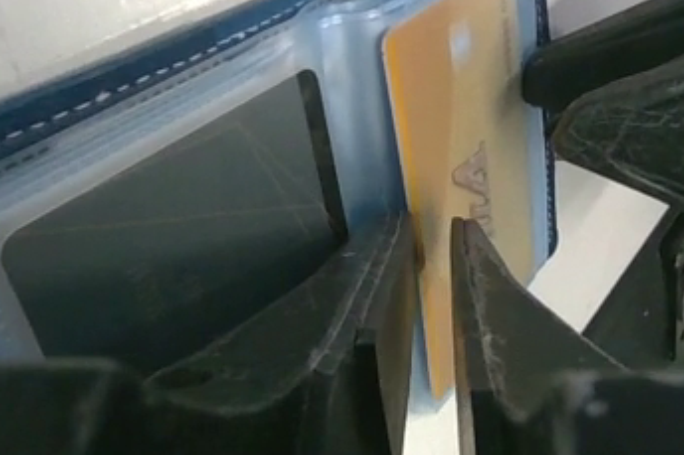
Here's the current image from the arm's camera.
Question: Placing cropped thumbnails of the dark card located at (168, 253) and the gold credit card located at (454, 62) side by side in their original left-to-right order, which would be at the right end, the gold credit card located at (454, 62) or the dark card located at (168, 253)?
Answer: the gold credit card

Question: Scanning the photo bottom row first and moving up, which gets encountered later, the dark card located at (168, 253) or the gold credit card located at (454, 62)?
Answer: the gold credit card

Question: Suppose each object is pasted where the other one was. Is the dark card located at (168, 253) now to the left or right of the gold credit card located at (454, 62)?
Answer: right

